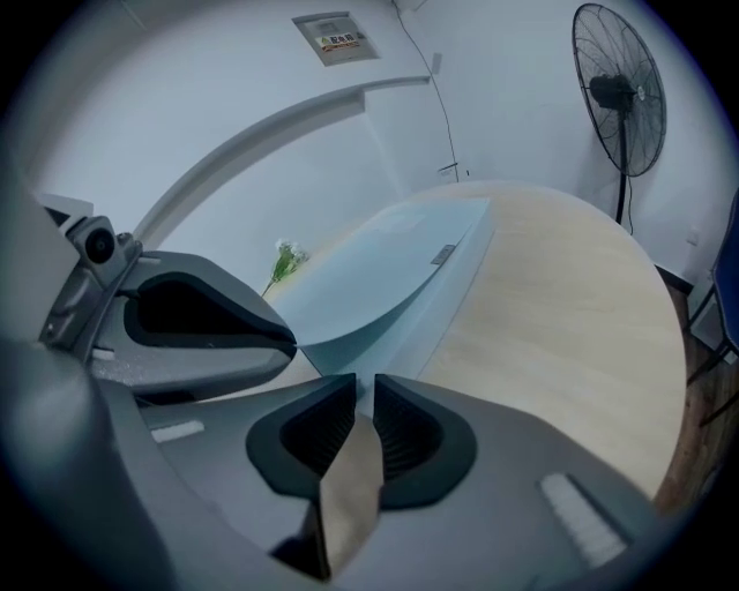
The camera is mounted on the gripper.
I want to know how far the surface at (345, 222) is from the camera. Approx. 119.3 cm.
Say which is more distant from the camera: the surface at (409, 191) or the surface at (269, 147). The surface at (409, 191).
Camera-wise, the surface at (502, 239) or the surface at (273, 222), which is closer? The surface at (502, 239).
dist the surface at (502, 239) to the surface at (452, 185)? Approx. 41.8 cm.
